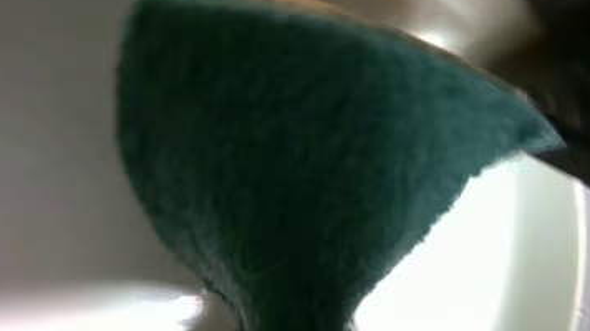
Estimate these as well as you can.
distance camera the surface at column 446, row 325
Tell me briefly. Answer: The distance from the camera to the surface at column 446, row 325 is 0.137 m.
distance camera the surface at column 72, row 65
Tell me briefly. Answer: The distance from the camera to the surface at column 72, row 65 is 0.097 m.
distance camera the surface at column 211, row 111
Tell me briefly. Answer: The distance from the camera to the surface at column 211, row 111 is 0.076 m.
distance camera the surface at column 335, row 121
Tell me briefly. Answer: The distance from the camera to the surface at column 335, row 121 is 0.073 m.
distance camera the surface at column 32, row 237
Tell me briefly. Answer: The distance from the camera to the surface at column 32, row 237 is 0.104 m.
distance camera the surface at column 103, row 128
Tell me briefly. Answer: The distance from the camera to the surface at column 103, row 128 is 0.102 m.
